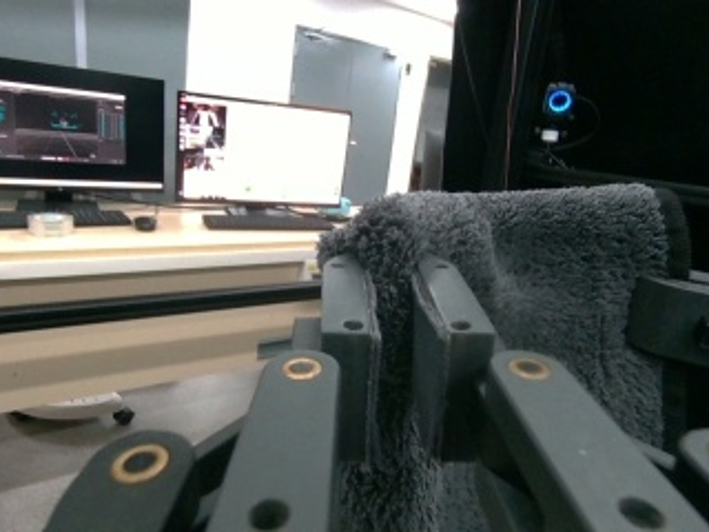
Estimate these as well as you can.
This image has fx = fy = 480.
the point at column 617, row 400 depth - 0.17 metres.
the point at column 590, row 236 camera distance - 0.17 metres.
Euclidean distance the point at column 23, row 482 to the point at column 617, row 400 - 1.63 metres.
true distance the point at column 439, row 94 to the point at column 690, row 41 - 4.61 metres.
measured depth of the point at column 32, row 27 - 1.41 metres.
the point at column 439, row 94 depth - 5.48 metres.
